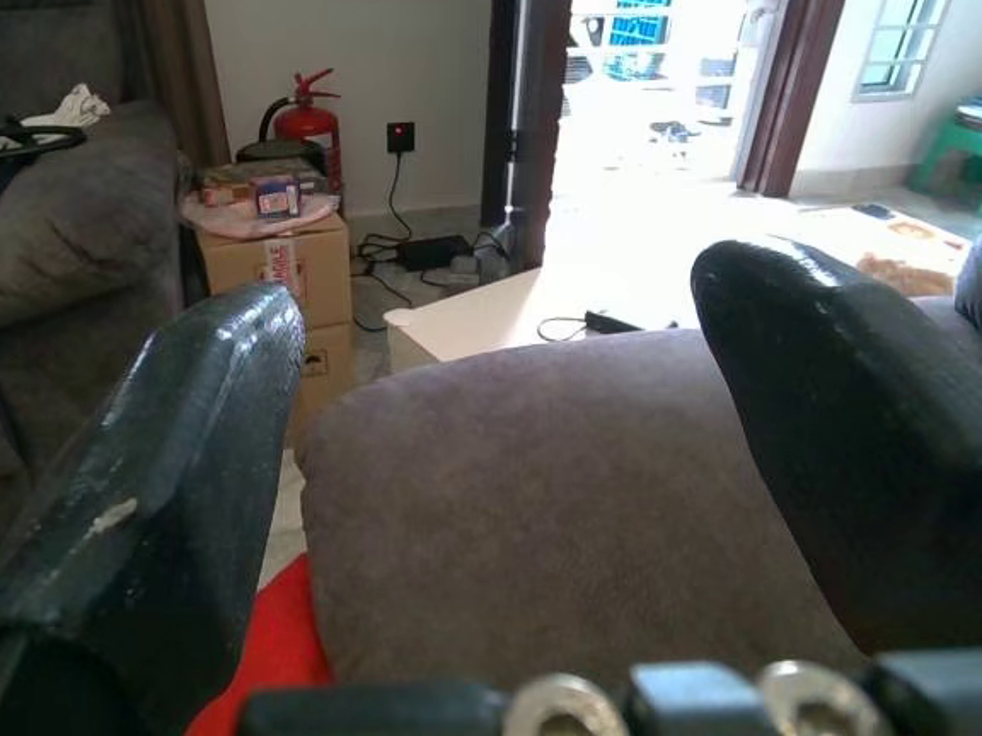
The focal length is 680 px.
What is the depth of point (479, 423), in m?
0.45
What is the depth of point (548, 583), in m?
0.39
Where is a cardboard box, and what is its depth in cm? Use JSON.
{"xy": [309, 259], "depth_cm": 108.5}
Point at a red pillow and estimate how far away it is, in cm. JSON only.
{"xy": [283, 649], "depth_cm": 43.3}
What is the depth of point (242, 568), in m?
0.07
